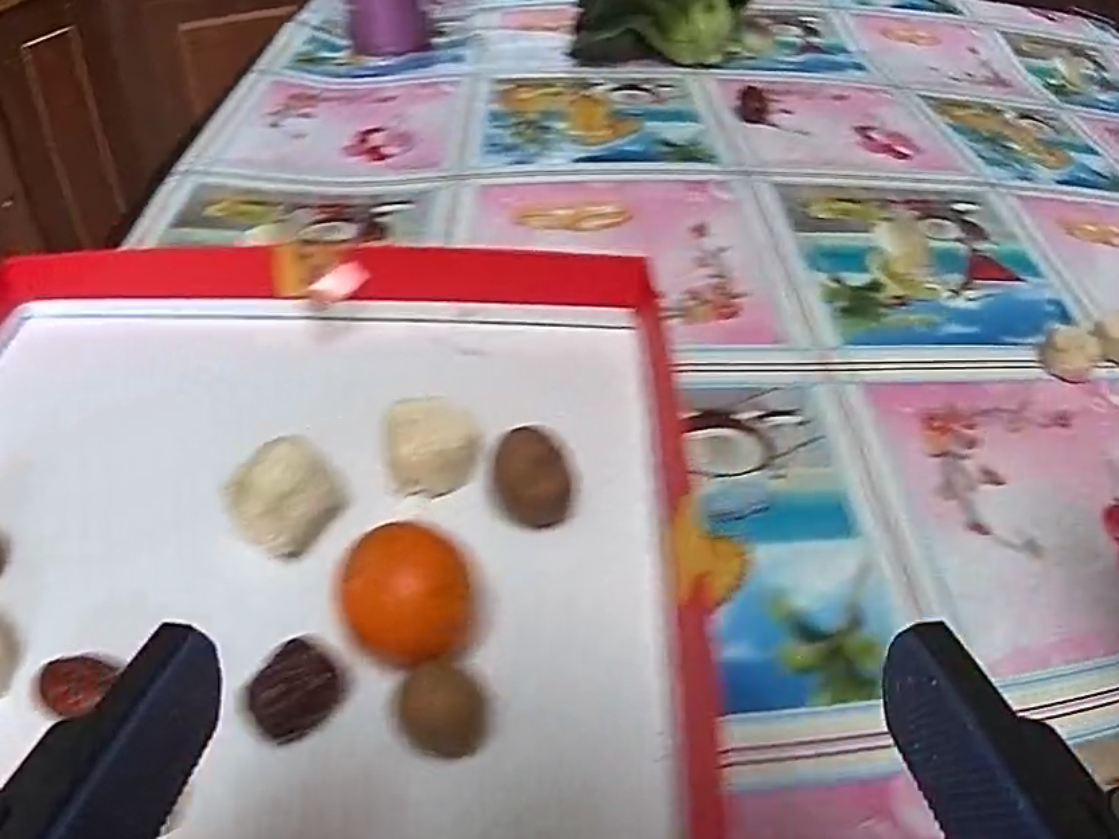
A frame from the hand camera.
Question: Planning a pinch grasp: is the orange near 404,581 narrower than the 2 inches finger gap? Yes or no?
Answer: Yes

